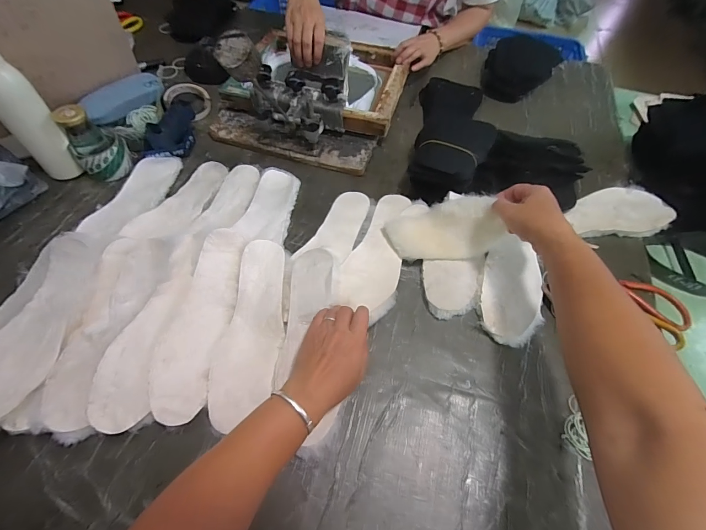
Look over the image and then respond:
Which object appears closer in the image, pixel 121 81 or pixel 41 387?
pixel 41 387

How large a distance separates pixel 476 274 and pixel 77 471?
1.884ft

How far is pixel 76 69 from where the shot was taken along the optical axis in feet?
1.958

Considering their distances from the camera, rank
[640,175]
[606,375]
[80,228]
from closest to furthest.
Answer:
[606,375] < [80,228] < [640,175]

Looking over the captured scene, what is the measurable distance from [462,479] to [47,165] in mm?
822

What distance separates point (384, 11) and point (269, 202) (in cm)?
69.7

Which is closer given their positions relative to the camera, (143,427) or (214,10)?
(143,427)

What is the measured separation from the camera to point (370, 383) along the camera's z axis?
44.9 centimetres

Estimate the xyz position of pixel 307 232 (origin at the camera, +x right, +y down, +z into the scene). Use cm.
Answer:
(-8.0, -5.7, 58.7)

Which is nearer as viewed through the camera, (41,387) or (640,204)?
(41,387)

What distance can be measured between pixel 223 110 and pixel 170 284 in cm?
44.6

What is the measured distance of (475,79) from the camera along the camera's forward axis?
0.817 metres

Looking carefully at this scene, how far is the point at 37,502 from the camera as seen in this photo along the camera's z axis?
0.372 m

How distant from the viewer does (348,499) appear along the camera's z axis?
0.382 meters

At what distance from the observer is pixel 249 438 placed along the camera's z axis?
319mm

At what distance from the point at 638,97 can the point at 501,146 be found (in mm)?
575

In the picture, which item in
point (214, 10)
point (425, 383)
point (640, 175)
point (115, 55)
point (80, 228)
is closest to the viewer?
point (425, 383)

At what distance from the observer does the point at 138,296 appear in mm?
467

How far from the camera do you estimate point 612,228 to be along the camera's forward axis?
1.831 feet

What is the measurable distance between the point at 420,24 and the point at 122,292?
0.960 metres

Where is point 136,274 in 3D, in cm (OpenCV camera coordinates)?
(-31.2, 1.3, 48.1)

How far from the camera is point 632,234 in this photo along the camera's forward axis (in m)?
0.566

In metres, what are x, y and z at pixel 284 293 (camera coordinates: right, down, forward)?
(-0.100, 0.042, 0.489)
